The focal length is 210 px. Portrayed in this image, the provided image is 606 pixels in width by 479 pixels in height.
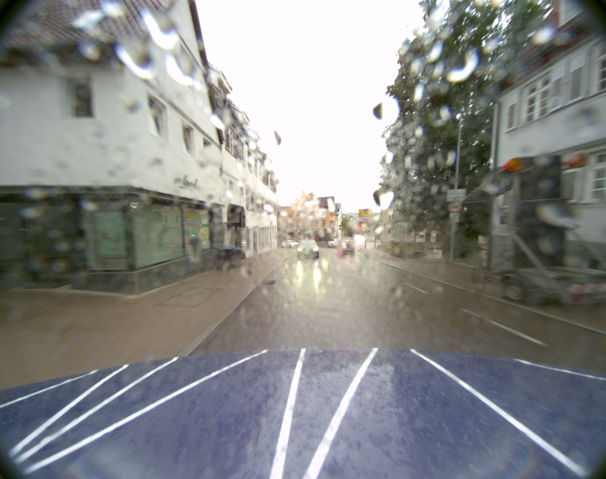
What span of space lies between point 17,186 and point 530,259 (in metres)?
12.0

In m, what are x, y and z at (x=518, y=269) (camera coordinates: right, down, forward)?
(5.27, 0.68, 5.24)

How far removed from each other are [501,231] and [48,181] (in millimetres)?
14466

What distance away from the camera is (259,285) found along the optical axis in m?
7.60

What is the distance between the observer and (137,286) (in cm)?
545

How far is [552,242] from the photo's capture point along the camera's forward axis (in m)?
5.18

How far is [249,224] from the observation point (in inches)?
634

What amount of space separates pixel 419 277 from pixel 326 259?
7.84 meters

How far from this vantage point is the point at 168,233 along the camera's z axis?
7.10m

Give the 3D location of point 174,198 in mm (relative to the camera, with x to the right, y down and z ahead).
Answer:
(-4231, -1413, 6945)

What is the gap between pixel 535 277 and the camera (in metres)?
4.92

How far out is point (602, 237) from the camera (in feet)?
18.6

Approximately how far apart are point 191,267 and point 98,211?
4.00 m

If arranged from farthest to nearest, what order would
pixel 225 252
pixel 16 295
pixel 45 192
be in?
pixel 225 252
pixel 16 295
pixel 45 192

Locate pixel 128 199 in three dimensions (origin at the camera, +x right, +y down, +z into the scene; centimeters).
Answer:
(-432, -104, 522)

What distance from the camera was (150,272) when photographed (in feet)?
19.9

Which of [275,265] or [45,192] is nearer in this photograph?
[45,192]

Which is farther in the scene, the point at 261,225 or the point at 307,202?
the point at 307,202

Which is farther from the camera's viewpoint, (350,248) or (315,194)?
(315,194)

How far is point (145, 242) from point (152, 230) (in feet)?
1.54

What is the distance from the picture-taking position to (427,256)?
69.8 feet

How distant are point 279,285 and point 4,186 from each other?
24.0 feet

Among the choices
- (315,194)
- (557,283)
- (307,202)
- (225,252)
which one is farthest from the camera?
(315,194)
